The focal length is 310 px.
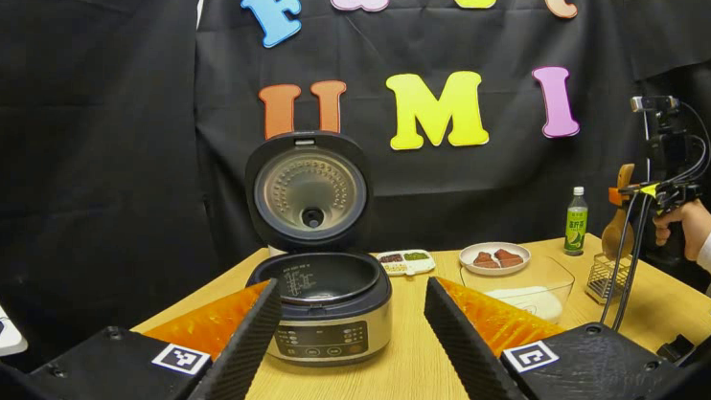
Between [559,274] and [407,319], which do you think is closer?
[407,319]

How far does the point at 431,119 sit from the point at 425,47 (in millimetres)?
308

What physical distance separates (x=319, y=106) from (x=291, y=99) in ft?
0.351

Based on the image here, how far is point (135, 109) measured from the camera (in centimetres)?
77.1

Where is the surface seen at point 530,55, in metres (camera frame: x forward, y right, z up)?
(0.890, 0.667, 0.590)

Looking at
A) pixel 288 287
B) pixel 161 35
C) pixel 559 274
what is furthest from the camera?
pixel 161 35

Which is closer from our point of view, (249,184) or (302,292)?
(249,184)

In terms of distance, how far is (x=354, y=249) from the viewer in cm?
58.7

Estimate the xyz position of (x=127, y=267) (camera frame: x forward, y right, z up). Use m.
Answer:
(0.785, -0.740, -0.293)

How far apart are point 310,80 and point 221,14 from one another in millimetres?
536

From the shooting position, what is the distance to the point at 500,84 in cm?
94.8

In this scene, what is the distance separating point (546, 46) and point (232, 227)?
1.454 metres

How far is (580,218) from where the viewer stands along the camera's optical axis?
2.238ft

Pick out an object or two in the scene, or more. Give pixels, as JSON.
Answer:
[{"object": "round wooden table", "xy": [393, 398]}]

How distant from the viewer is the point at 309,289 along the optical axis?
579 millimetres

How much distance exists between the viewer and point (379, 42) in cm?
96.4

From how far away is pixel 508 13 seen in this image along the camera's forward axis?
0.867 m

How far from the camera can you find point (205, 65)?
0.967 meters
